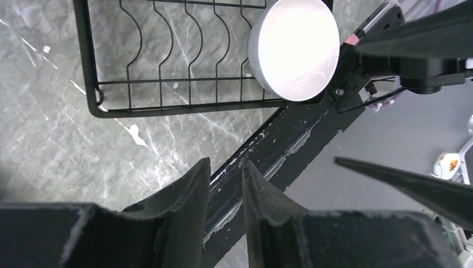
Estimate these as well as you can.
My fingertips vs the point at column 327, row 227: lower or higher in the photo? higher
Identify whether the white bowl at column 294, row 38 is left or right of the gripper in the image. right
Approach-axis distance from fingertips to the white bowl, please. 170 millimetres
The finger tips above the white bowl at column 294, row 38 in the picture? no
